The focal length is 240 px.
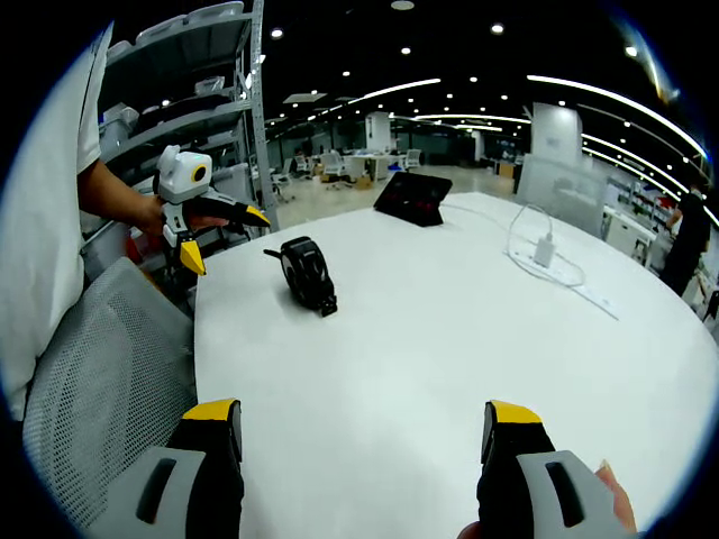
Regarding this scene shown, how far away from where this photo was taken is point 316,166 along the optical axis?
189.02 inches

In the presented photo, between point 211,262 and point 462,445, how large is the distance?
0.585 metres

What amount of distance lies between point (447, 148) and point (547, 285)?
20.551 feet

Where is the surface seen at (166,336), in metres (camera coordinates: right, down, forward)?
(-0.280, 0.071, 0.250)

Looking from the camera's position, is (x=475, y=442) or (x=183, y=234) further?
(x=183, y=234)

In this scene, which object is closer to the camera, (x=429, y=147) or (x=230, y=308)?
(x=230, y=308)

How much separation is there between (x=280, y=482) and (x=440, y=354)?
20.2cm

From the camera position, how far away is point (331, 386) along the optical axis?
0.215 metres

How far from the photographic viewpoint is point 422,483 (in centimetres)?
13.1

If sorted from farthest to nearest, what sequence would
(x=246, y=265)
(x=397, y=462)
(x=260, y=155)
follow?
(x=260, y=155) > (x=246, y=265) > (x=397, y=462)

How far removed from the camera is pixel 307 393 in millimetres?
208

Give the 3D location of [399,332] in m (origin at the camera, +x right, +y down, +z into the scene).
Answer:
(0.043, 0.054, 0.272)

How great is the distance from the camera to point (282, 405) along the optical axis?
0.642 ft

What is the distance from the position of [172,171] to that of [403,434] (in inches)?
15.92

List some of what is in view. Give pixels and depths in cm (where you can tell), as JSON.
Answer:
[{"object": "grey mesh chair", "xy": [102, 383]}, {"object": "tape measure", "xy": [309, 271], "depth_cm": 29.3}]

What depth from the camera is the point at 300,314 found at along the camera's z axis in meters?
0.307

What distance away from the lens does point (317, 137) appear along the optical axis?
16.622 feet

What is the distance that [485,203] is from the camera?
0.764 m
